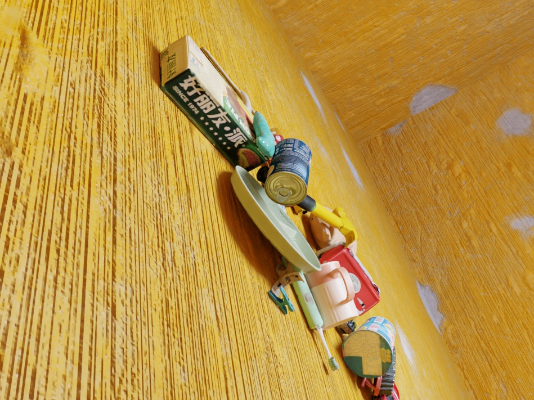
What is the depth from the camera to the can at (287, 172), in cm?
93.7
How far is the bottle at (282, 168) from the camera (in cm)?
112.9
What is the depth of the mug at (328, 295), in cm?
93.8
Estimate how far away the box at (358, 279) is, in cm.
118.3
